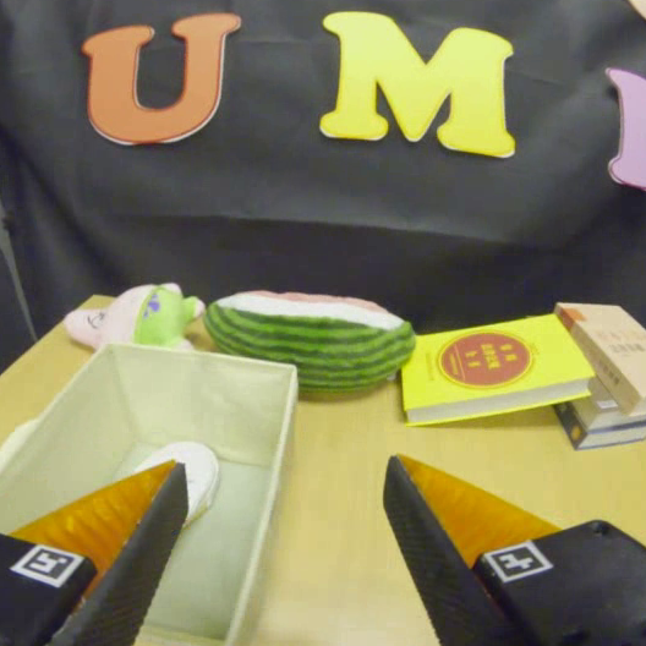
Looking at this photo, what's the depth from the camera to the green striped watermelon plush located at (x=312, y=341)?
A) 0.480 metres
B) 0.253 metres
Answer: A
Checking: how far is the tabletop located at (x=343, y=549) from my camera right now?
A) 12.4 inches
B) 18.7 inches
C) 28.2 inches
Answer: A
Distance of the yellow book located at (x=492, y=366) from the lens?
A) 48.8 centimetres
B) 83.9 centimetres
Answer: A
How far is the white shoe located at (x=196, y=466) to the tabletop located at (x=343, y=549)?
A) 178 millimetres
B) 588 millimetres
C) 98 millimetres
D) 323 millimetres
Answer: A
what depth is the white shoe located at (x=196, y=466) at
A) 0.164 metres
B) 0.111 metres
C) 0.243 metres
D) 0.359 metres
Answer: D
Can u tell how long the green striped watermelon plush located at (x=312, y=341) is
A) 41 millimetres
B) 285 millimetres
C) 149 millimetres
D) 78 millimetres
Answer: B
